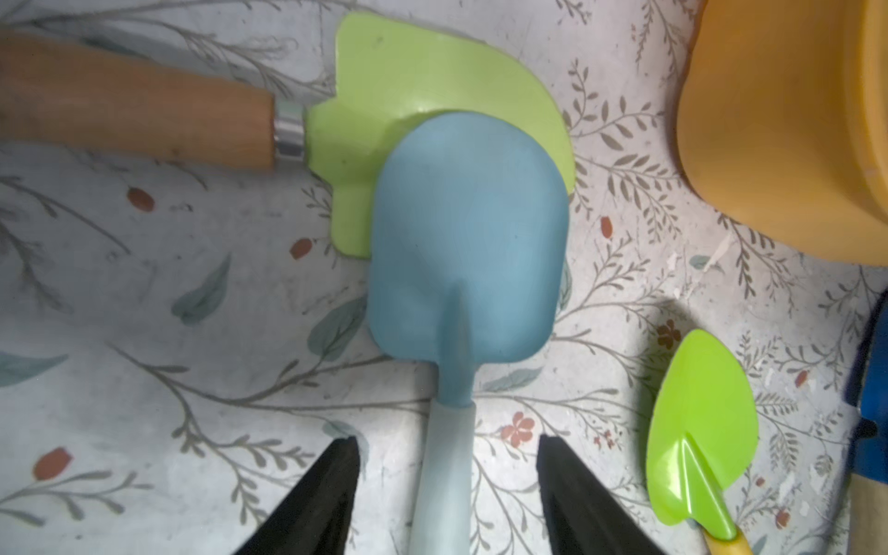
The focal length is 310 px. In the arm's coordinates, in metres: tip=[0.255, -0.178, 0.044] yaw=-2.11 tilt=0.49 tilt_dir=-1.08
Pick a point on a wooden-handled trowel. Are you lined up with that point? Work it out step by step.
Wooden-handled trowel: at (433, 72)
Spot straight below the gripper: (424, 412)
Error right in the image ≈ 0.003 m
Error up in the image ≈ 0.115 m
Image right, in the arm's axes = (cos(yaw), sin(yaw)) = (cos(-2.11), sin(-2.11)) = (-0.513, -0.858)
Image up, in the arm's axes = (-sin(yaw), cos(yaw)) = (0.858, -0.513)
Move = error right * image right + error up * image up = 0.003 * (-0.513, -0.858) + 0.115 * (0.858, -0.513) = (0.097, -0.062) m
New position = tip + move = (0.255, -0.178) + (0.097, -0.062) = (0.352, -0.240) m
Distance to move = sqrt(0.097^2 + (-0.062)^2) = 0.115 m
Lined up (within 0.02 m)? 0.115 >= 0.02, so no
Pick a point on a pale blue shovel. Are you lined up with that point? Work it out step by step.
Pale blue shovel: at (465, 241)
Spot straight below the gripper: (424, 412)
Error right in the image ≈ 0.014 m
Error up in the image ≈ 0.061 m
Image right, in the arm's axes = (cos(yaw), sin(yaw)) = (cos(-2.11), sin(-2.11)) = (-0.513, -0.858)
Image up, in the arm's axes = (-sin(yaw), cos(yaw)) = (0.858, -0.513)
Move = error right * image right + error up * image up = 0.014 * (-0.513, -0.858) + 0.061 * (0.858, -0.513) = (0.045, -0.043) m
New position = tip + move = (0.255, -0.178) + (0.045, -0.043) = (0.300, -0.221) m
Distance to move = sqrt(0.045^2 + (-0.043)^2) = 0.062 m
Lined up (within 0.02 m)? 0.062 >= 0.02, so no
